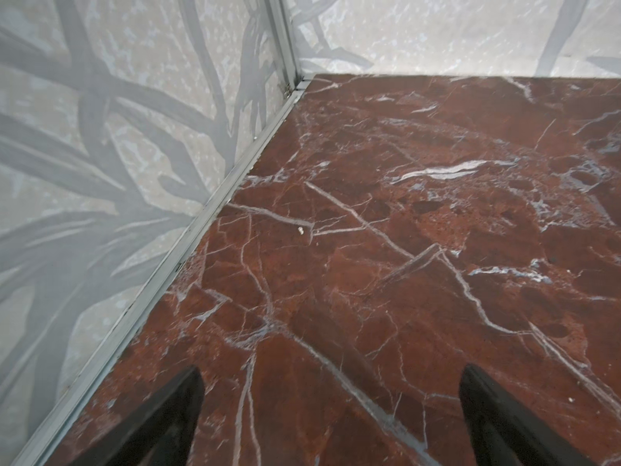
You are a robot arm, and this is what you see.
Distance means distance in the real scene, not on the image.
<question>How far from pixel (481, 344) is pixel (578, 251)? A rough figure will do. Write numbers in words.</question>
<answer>eleven centimetres</answer>
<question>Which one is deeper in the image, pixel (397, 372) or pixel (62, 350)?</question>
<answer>pixel (62, 350)</answer>
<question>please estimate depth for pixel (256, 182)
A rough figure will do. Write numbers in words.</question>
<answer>thirty-one centimetres</answer>
